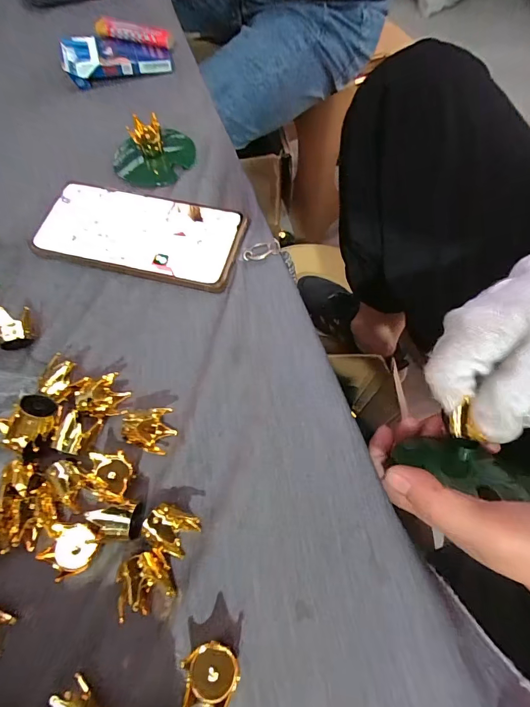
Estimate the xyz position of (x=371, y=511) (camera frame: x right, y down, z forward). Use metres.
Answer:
(0.063, 0.094, 0.233)

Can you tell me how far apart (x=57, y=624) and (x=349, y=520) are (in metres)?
0.173

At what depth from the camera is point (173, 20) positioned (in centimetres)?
52.8

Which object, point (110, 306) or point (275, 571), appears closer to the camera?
point (275, 571)

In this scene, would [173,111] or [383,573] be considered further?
[173,111]

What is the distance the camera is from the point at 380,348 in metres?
0.622

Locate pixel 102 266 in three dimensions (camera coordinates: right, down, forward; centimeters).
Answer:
(-12.9, -6.9, 30.7)

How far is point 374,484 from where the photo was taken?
0.240 metres

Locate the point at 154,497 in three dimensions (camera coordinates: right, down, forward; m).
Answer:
(-0.067, 0.087, 0.236)

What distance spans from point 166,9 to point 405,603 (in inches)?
28.06

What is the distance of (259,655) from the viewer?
204 mm

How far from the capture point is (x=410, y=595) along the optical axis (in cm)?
21.4

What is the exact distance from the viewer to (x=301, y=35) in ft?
2.159

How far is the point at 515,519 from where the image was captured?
7.31 inches

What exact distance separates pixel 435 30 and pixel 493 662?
2542mm

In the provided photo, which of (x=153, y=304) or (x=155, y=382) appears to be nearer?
(x=155, y=382)

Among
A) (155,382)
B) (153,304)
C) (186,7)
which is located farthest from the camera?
(186,7)

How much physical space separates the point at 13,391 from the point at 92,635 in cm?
15.2

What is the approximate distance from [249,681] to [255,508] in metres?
0.082

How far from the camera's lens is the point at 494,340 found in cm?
22.6

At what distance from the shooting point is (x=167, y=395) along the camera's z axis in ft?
0.879

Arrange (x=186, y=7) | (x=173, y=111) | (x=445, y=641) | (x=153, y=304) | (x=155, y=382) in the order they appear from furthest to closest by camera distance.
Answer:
(x=186, y=7), (x=173, y=111), (x=153, y=304), (x=155, y=382), (x=445, y=641)

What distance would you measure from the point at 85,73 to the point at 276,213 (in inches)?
21.73
